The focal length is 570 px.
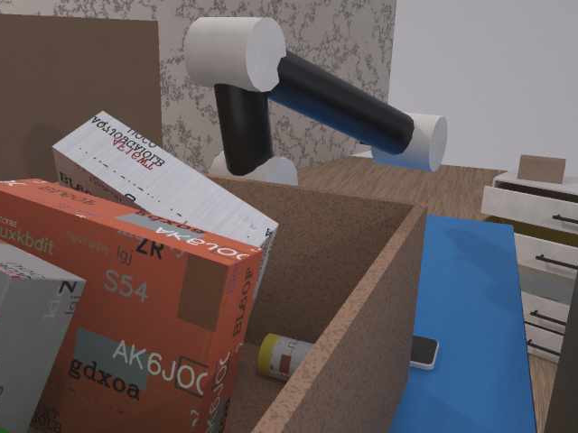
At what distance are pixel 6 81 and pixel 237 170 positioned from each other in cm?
49.5

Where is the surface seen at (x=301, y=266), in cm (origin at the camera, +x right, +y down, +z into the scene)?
(1.4, 6.0, 67.3)

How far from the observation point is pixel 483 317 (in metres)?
0.837

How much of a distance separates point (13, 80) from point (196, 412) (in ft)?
2.725

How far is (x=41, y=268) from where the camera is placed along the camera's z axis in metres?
0.327

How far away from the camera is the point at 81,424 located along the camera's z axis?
40.4cm

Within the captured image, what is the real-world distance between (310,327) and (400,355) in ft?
0.462

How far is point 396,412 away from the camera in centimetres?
61.7

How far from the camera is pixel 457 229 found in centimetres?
121.0

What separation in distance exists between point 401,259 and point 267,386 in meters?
0.251

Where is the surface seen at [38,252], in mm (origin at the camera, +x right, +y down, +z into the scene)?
(-179, 26, 398)

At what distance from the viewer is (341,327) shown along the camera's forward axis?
34.5 cm

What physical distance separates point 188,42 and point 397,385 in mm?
477

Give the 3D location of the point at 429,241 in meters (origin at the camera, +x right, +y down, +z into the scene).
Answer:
(0.279, 0.050, 1.136)

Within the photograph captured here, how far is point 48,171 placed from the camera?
1.093 metres

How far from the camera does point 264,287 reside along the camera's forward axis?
702 millimetres

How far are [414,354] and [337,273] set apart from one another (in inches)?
6.24

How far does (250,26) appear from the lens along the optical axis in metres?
0.668
